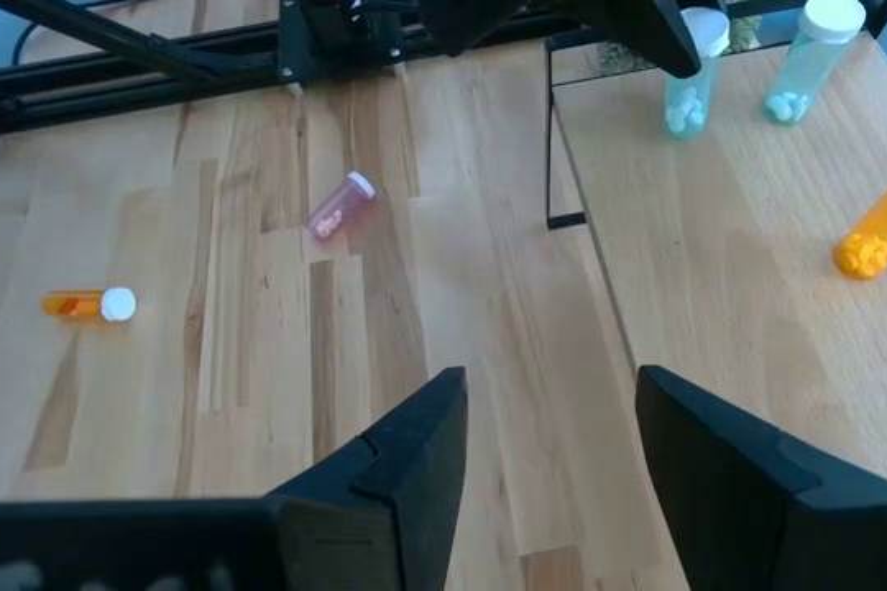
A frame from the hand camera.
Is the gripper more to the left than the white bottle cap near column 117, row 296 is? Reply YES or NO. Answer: NO
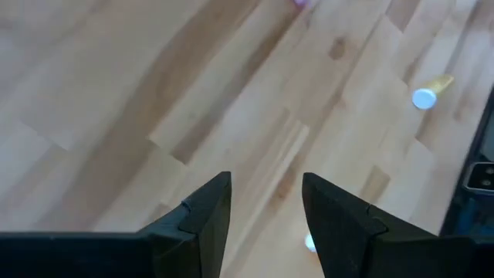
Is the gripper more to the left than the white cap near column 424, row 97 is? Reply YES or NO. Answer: YES
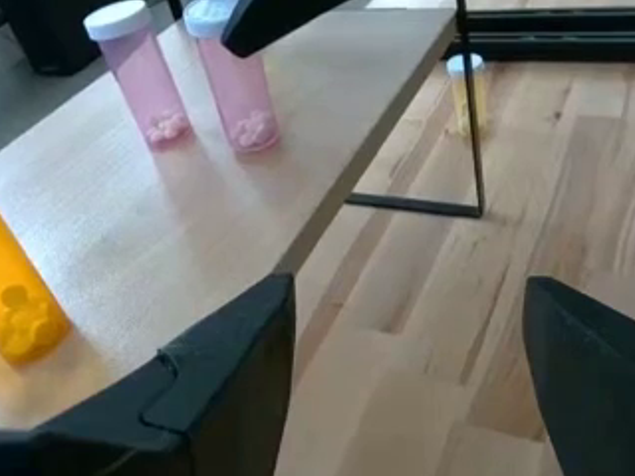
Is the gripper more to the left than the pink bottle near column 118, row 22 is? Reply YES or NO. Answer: NO
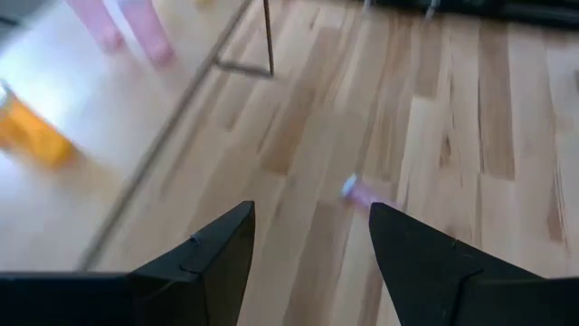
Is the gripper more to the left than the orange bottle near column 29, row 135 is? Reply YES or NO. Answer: NO
